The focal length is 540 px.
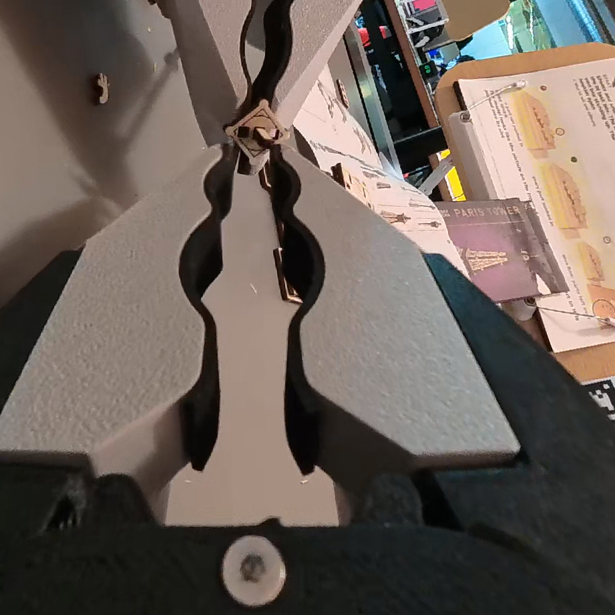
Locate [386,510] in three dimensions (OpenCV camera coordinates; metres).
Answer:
(0.008, 0.020, 0.065)

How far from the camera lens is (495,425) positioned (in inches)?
2.92

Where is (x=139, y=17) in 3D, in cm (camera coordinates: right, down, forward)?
(-6.7, -11.6, 18.8)

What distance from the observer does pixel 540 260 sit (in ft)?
1.68

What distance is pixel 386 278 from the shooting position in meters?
0.09

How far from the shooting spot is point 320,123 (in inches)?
15.06

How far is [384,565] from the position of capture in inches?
2.26

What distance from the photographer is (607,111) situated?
1.888ft

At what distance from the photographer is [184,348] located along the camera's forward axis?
0.08 meters

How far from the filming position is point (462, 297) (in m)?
0.09

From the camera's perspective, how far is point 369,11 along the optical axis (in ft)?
6.80
